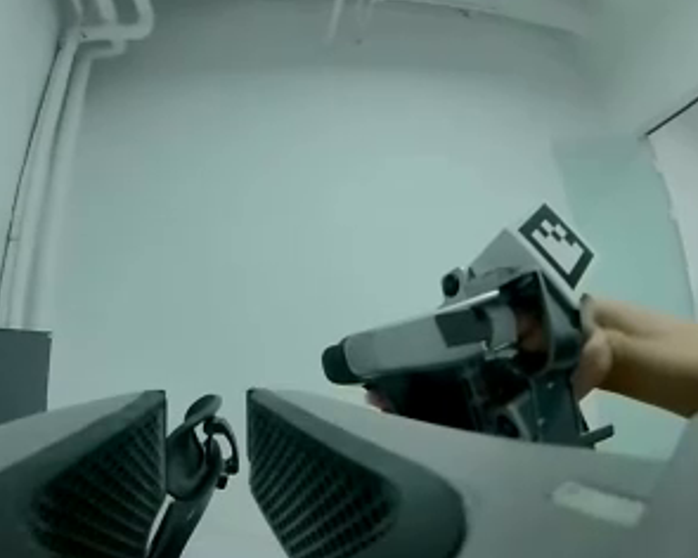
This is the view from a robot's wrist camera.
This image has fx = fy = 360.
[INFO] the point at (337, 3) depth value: 1.71 m
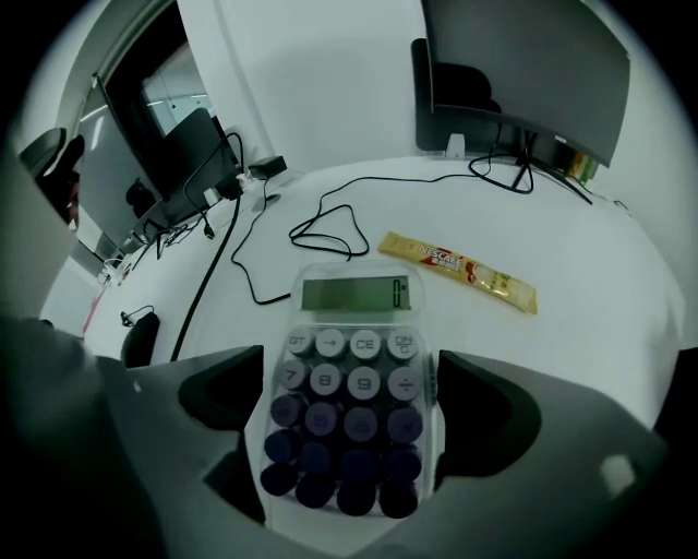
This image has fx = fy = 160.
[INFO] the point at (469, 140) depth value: 0.25 m
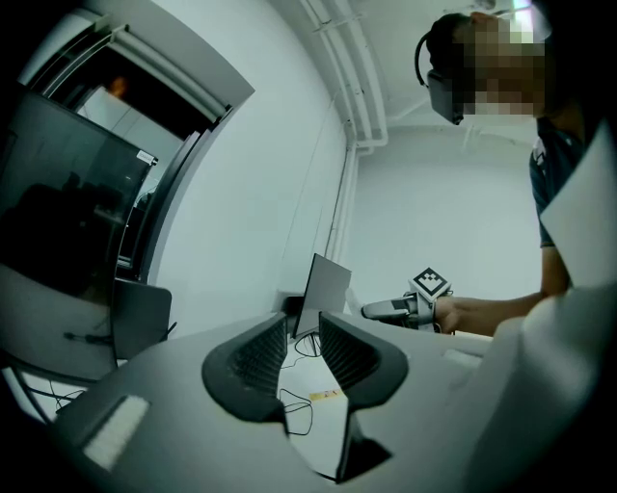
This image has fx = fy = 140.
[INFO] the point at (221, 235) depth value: 0.46 m
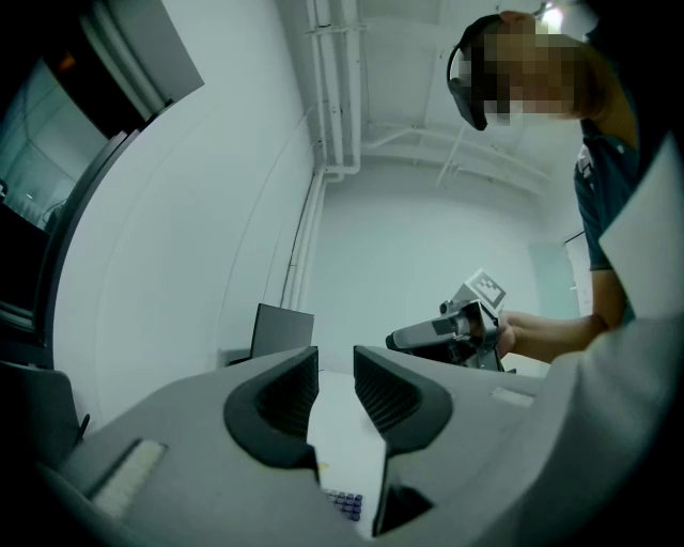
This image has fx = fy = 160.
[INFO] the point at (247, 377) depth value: 0.06 m
